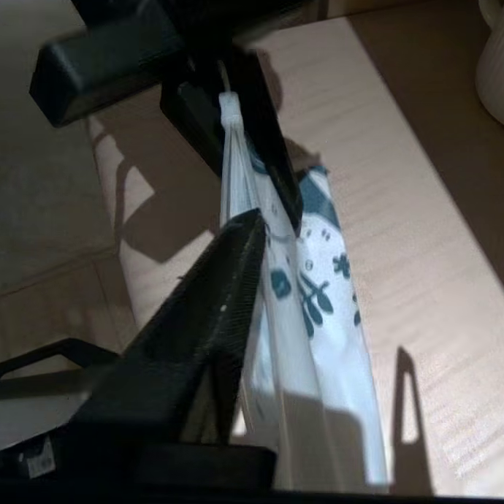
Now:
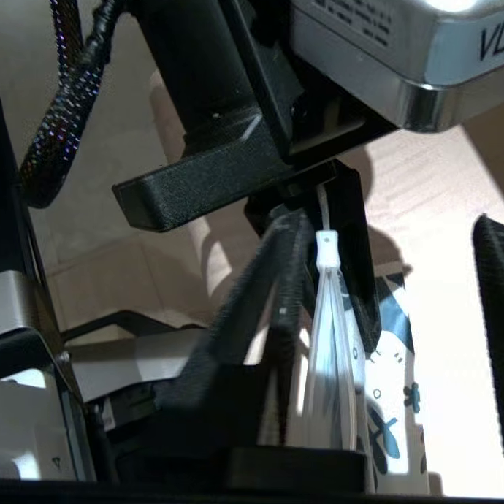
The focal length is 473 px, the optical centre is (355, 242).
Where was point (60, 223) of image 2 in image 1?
[4, 240]
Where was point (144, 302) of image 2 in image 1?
[95, 329]
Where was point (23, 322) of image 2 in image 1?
out of view
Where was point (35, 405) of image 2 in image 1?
out of view
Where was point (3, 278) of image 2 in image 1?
out of view
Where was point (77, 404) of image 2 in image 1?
out of view
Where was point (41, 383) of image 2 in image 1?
out of view
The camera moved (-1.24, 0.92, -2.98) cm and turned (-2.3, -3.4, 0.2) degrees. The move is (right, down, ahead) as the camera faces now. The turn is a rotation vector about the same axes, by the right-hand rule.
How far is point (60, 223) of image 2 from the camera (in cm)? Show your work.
In image 1: (4, 240)
Lens distortion: too large to triangulate
Estimated depth ≈ 112.3 cm
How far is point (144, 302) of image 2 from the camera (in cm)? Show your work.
In image 1: (95, 329)
Lens distortion: small
Corrected for the turn = (95, 329) rotated by (2.3, 3.4, -0.2) degrees = (132, 308)
Parallax in x = 132 - 144 = -12 px
Pixels from centre = 132 - 355 = -223 px
Depth = (focal length · move right - pixels from centre · move ahead) / parallax = (473 · (-1.24) - (-223) · (-2.98)) / (-12) = (-586.52 - 664.54) / (-12) = -1251.06 / (-12) = 104.3 cm
